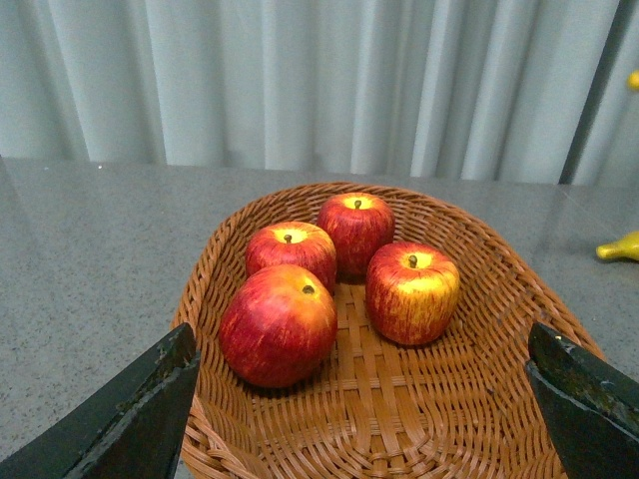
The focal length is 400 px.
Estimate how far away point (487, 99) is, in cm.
59.7
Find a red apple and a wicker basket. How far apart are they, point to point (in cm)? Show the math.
Red apple: at (298, 243), depth ≈ 29.5 cm
Wicker basket: at (444, 408), depth ≈ 25.0 cm
Offset across the image ≈ 14.1 cm
Depth offset = 29.5 - 25.0 = 4.5 cm
Straight-line distance = √(offset across the image² + depth offset²) = √(14.1² + 4.5²) = 14.8 cm
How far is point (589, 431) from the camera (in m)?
0.077
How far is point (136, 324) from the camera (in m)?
0.326
